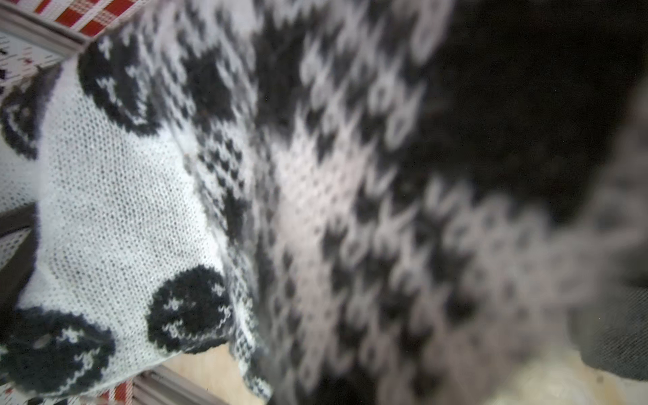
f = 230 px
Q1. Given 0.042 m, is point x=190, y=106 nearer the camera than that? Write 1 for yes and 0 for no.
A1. 0

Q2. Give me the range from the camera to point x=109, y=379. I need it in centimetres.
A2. 11.7 cm

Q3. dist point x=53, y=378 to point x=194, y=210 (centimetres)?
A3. 9.1 cm

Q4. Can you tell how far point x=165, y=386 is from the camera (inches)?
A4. 20.9 in

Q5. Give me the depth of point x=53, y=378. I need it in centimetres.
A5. 10.4 cm

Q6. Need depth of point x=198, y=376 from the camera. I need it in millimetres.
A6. 482 mm

